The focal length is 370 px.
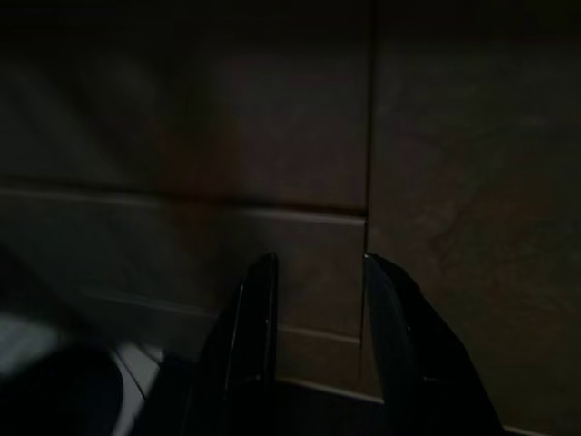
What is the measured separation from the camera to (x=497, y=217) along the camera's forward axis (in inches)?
11.42

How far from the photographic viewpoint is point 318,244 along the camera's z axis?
373mm

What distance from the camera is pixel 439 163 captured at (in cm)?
26.6

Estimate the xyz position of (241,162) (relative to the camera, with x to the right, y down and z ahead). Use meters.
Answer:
(-0.040, -0.043, 0.311)

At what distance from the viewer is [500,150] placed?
0.246 m

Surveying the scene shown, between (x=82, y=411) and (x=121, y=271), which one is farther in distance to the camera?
(x=82, y=411)

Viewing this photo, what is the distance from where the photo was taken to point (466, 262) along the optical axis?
1.105ft

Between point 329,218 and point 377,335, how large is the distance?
244 millimetres

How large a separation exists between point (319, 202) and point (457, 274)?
155 mm

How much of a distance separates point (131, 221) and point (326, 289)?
0.788ft

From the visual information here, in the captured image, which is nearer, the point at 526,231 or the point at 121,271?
the point at 526,231

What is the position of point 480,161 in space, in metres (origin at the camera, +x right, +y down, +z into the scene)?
(0.134, -0.036, 0.256)

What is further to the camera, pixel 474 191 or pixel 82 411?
pixel 82 411

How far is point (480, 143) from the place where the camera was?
24.6 centimetres

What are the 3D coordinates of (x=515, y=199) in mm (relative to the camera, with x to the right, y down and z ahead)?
(169, -10, 273)

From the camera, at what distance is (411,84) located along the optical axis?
226 mm

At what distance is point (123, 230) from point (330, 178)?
0.280 metres

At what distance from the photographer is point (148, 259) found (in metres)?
0.489

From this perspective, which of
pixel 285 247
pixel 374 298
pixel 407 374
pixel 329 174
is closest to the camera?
pixel 407 374

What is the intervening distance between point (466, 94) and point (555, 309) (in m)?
0.261

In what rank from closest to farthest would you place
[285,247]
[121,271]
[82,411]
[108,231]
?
[285,247], [108,231], [121,271], [82,411]

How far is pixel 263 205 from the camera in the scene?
1.137 ft

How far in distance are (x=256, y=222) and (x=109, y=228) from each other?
206 mm
